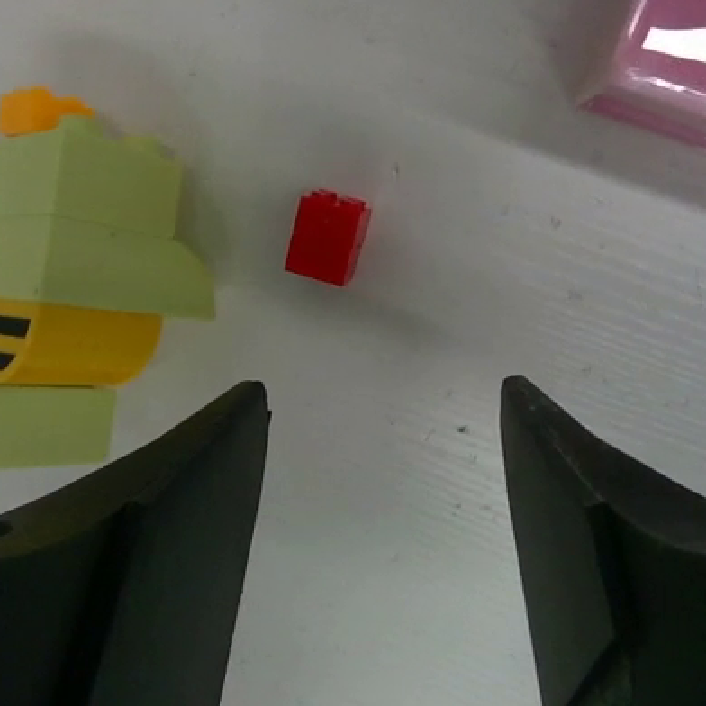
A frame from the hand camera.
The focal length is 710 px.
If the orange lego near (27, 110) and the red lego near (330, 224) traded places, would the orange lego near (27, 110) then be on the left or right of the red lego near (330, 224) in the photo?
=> Right
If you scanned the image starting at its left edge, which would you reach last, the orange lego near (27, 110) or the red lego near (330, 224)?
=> The red lego
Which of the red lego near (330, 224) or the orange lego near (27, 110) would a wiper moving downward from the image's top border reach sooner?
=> The orange lego
